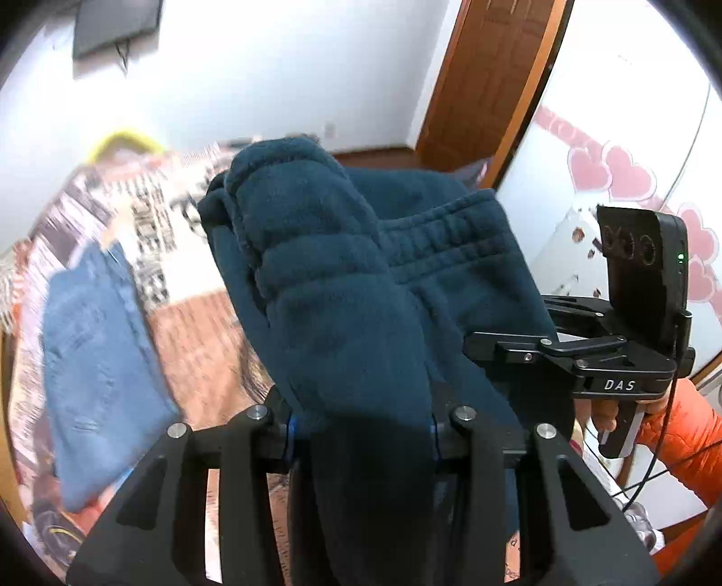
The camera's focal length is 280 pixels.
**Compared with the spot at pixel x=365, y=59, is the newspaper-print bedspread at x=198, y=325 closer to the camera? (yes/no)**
yes

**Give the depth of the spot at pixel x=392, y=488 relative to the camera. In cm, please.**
Depth: 7.2 centimetres.

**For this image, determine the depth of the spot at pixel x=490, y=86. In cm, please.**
Roughly 136.5 centimetres.

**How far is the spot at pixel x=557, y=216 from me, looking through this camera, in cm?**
96.0 centimetres or so.

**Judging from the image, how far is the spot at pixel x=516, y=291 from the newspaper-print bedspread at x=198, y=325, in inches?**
Looks like 11.8 inches.

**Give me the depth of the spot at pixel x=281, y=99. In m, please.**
Roughly 1.190 metres.

